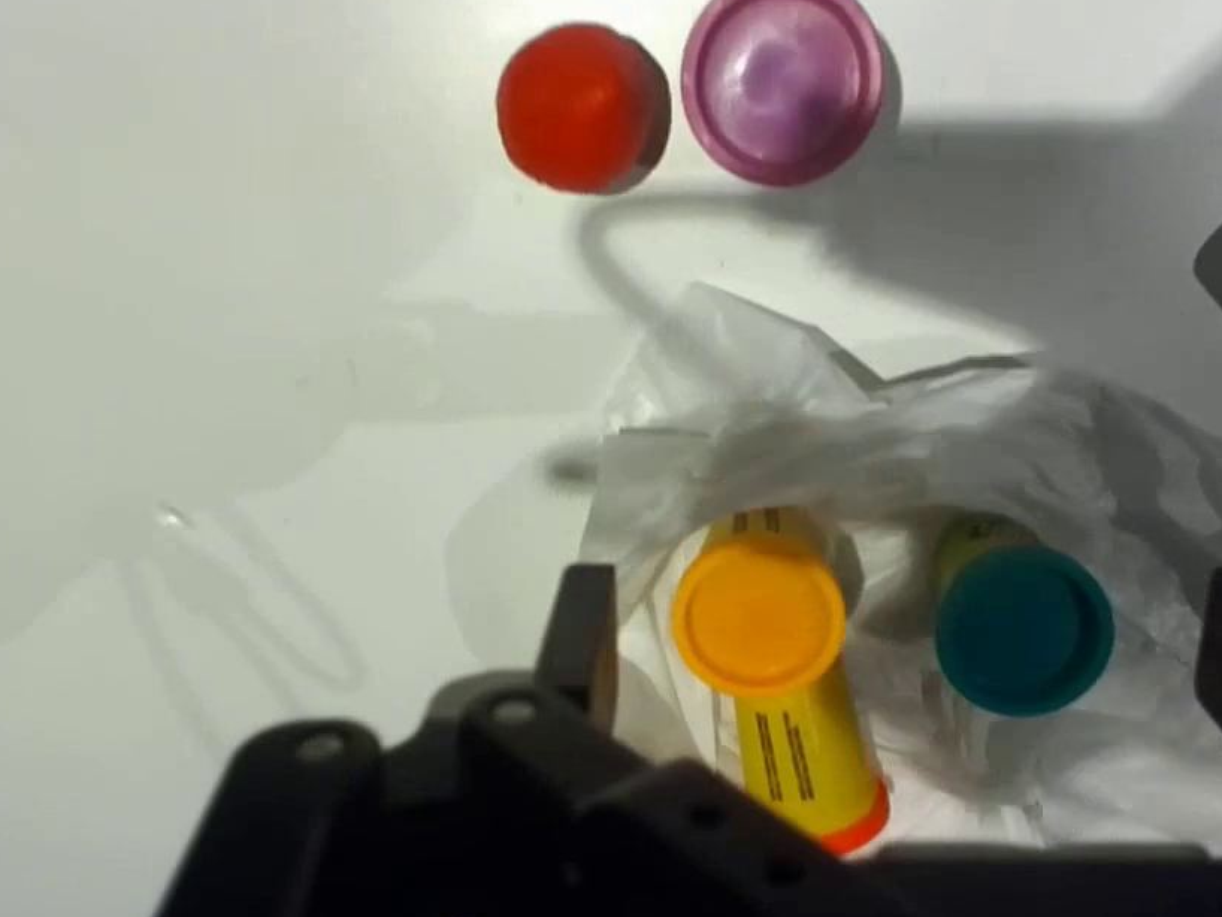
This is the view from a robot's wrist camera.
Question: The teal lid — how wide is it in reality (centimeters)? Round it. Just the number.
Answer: 5

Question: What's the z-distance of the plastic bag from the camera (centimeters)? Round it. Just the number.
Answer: 33

